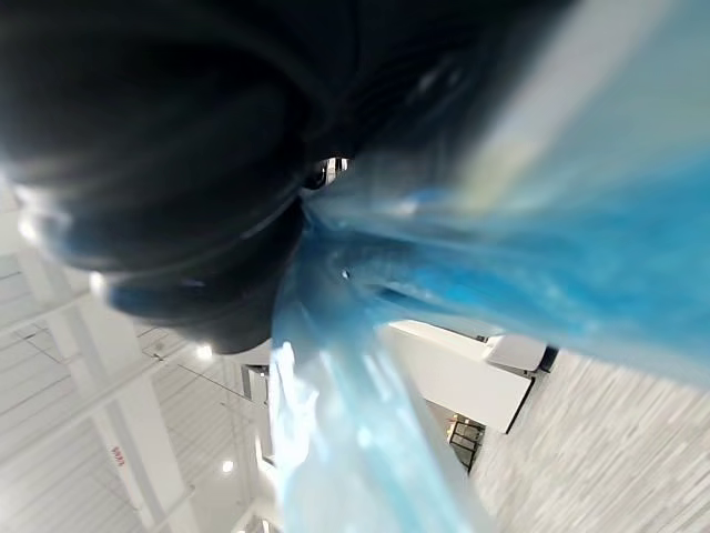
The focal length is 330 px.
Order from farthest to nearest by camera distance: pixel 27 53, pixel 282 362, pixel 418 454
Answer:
pixel 418 454
pixel 282 362
pixel 27 53

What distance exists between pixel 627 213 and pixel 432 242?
41mm

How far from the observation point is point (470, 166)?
0.227ft

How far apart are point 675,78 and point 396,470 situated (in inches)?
5.48

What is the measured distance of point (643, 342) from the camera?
9.0 cm

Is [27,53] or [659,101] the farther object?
[659,101]

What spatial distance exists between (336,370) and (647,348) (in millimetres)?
85

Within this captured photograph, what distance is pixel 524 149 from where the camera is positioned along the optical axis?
6.7 cm

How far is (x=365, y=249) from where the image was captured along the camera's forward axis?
0.272 ft

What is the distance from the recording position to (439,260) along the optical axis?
0.263 ft

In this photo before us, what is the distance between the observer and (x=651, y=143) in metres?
0.064

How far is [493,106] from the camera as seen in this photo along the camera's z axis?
64 mm

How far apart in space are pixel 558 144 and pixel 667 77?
0.021 metres

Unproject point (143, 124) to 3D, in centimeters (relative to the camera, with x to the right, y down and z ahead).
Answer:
(-2.7, -2.1, 4.5)

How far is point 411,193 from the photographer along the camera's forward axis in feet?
0.242

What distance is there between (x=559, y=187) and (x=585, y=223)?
1.1cm

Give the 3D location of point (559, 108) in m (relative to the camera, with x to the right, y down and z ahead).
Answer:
(0.042, -0.034, 0.066)

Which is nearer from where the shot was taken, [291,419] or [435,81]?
[435,81]

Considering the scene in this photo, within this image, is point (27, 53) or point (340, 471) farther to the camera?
point (340, 471)

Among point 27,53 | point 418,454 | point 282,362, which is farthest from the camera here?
point 418,454

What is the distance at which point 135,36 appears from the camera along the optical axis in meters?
0.039

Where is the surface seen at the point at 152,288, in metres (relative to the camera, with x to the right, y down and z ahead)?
(-0.037, 0.001, 0.064)

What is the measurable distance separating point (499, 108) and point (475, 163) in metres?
0.011
